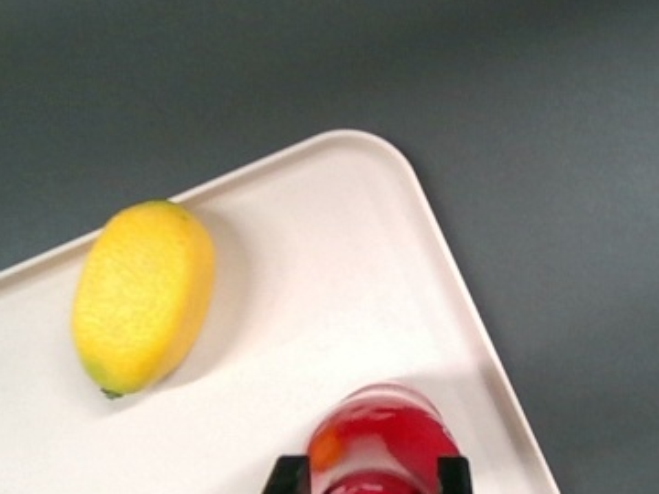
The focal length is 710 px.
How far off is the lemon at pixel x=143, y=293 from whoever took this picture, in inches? 11.8
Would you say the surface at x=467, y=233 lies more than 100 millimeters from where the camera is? Yes
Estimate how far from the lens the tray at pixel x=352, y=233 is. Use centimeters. 34.0
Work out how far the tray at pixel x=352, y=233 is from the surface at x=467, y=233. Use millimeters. 56
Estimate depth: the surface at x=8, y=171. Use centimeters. 35.3
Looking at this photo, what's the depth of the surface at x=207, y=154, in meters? 0.349
